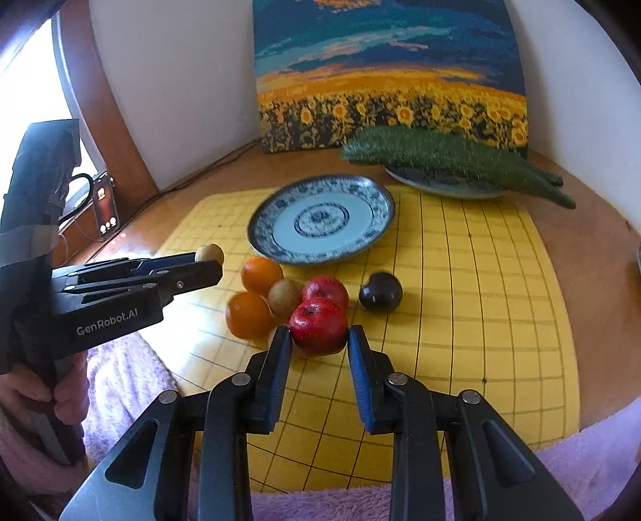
what depth is the red apple near (319, 331) at
Answer:
About 11.0 centimeters.
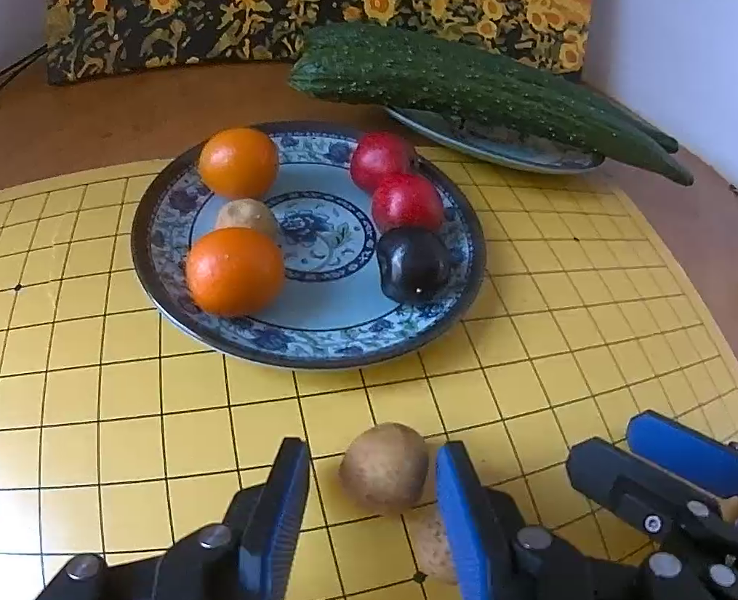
what depth is the brown kiwi near (384, 476) at
Answer:
About 10.9 centimeters.
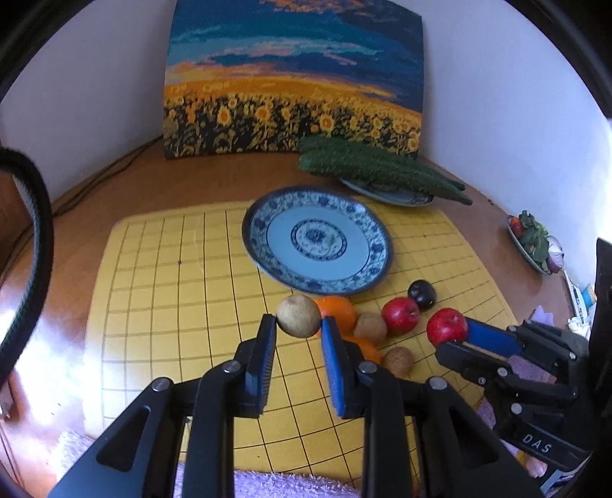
what depth is the tan fruit near (298, 315) at
Answer:
About 11.3 centimeters.
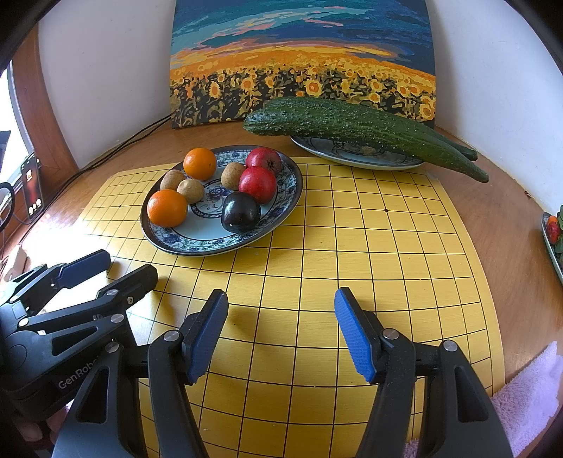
what depth is the blue-patterned plate near (197, 243) at
Answer:
About 15.1 centimeters.
